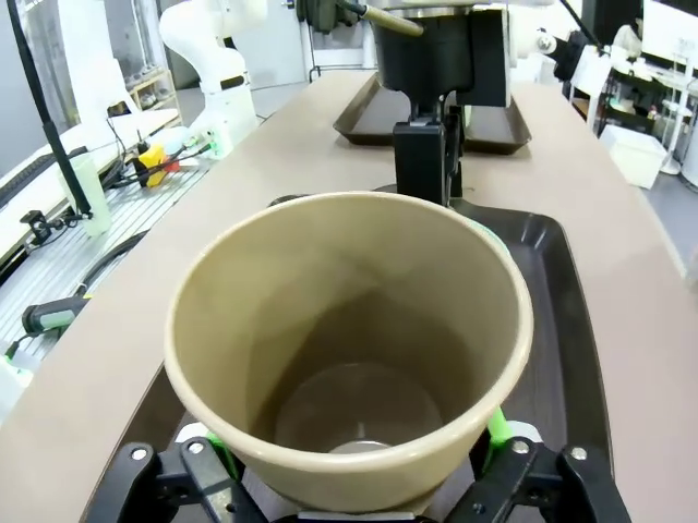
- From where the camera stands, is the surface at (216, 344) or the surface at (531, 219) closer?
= surface at (216, 344)
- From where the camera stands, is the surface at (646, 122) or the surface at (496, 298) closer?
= surface at (496, 298)
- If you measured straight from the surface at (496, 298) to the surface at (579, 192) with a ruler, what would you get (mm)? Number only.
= 429
